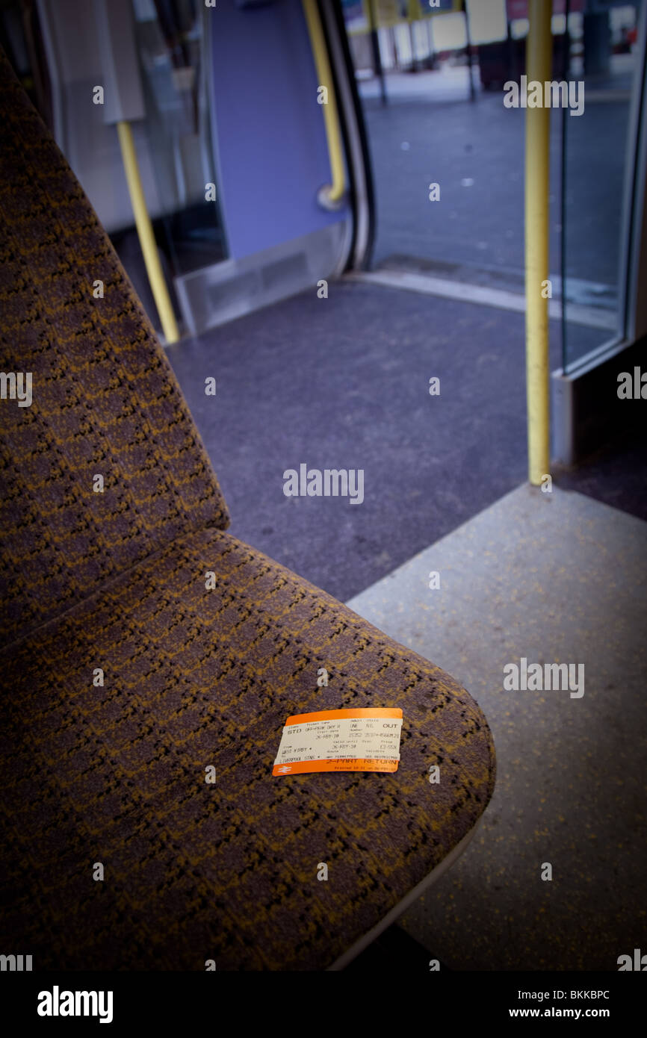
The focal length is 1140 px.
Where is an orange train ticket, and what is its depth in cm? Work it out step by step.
Position in the image: (341, 741)
Opposite edges: (279, 750), (400, 732)
Size in pixels = sqrt((400 - 279)^2 + (750 - 732)^2) = 122 px
True size ≈ 8.3 cm
Distance from the camera = focal length * true size / size in pixels = 1140 * 8.3 / 122 = 77.6 cm
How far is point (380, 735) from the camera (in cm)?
76.9
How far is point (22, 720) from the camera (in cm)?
81.7
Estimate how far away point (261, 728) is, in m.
0.79
